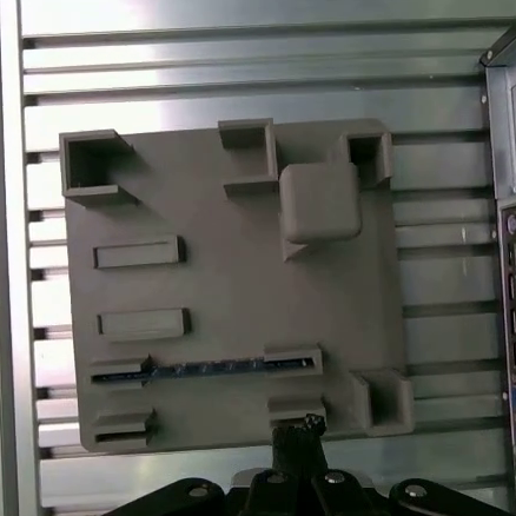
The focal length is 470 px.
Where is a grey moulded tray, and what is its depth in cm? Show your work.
Location: (236, 283)
Opposite edges: (71, 295), (396, 271)
Size in pixels = sqrt((396 - 71)^2 + (295 - 271)^2) = 326 px
Physical size: about 21.6 cm
Distance from the camera = focal length * physical size / size in pixels = 470 * 21.6 / 326 = 31.1 cm
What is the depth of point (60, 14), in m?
0.321
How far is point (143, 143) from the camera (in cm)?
31.1
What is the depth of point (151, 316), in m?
0.298
